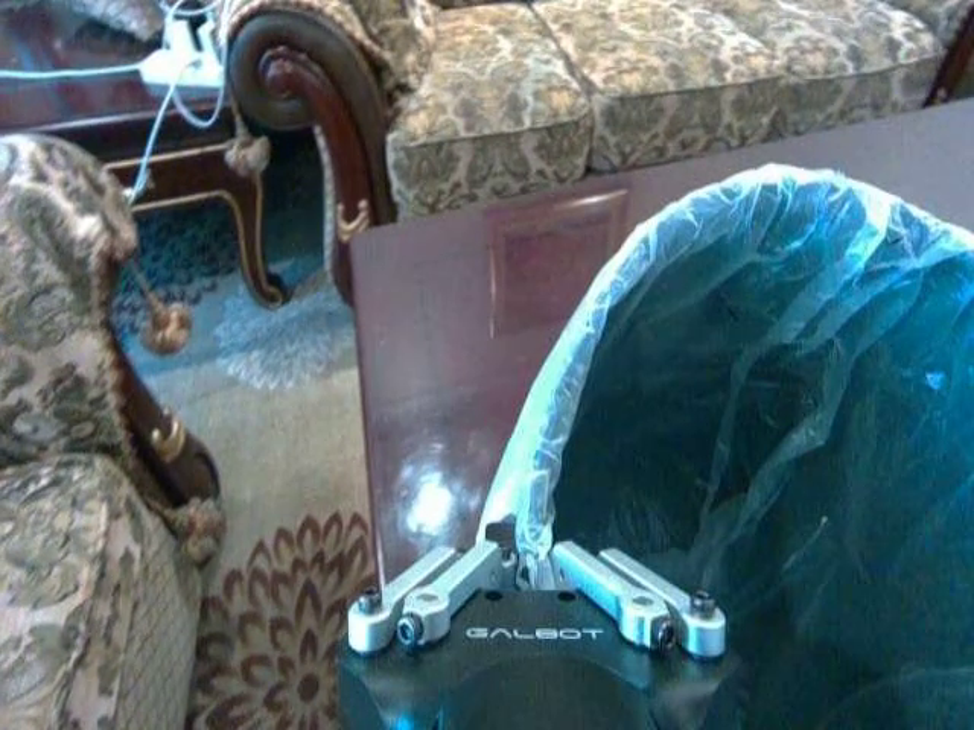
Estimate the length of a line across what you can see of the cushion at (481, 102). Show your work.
Actual size ≈ 46.8 cm
Edges: (394, 122), (575, 82)
Size in pixels = sqrt((575 - 394)^2 + (122 - 82)^2) = 185 px
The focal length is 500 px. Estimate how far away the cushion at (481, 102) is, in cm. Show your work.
Distance from the camera = focal length * actual size / size in pixels = 500 * 46.8 / 185 = 126.5 cm
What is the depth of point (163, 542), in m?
0.86
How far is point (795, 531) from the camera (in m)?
0.28
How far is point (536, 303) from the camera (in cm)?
74.3
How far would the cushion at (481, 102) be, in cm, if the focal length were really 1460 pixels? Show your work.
Distance from the camera = focal length * actual size / size in pixels = 1460 * 46.8 / 185 = 369.3 cm
